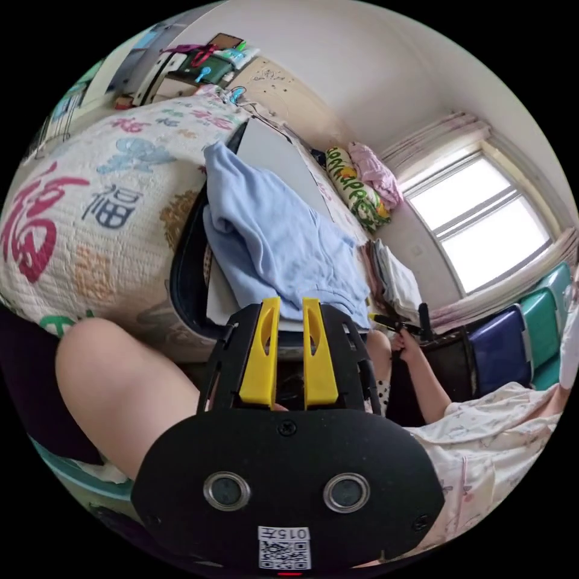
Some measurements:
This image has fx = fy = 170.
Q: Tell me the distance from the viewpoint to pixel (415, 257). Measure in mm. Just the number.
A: 1943
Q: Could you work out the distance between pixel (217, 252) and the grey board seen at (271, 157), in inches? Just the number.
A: 34.6
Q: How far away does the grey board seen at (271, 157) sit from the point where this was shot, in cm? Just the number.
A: 80.6
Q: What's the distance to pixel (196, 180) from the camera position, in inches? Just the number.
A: 15.3
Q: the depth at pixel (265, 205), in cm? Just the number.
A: 49.9
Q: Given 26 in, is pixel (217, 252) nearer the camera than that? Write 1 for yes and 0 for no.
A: 1
